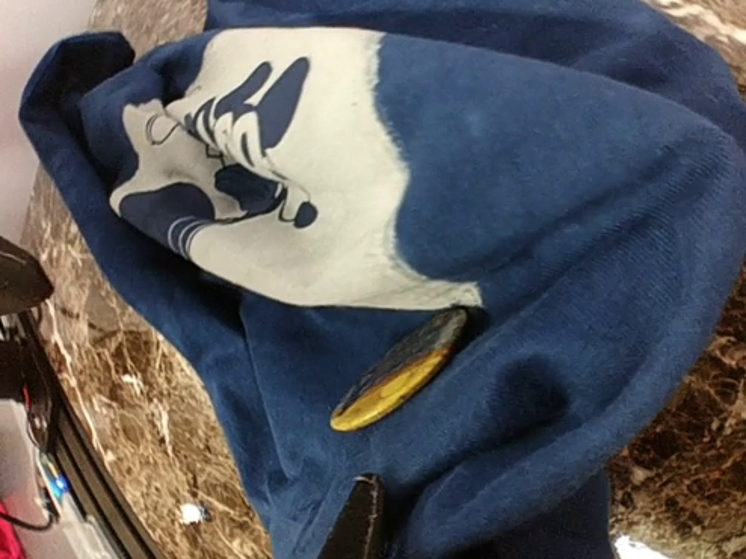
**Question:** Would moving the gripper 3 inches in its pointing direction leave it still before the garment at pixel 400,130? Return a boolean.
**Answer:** false

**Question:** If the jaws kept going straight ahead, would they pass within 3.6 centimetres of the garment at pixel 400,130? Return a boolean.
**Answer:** false

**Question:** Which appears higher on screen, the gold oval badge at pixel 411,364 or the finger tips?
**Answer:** the gold oval badge at pixel 411,364

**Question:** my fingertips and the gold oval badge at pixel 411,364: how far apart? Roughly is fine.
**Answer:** 3 centimetres

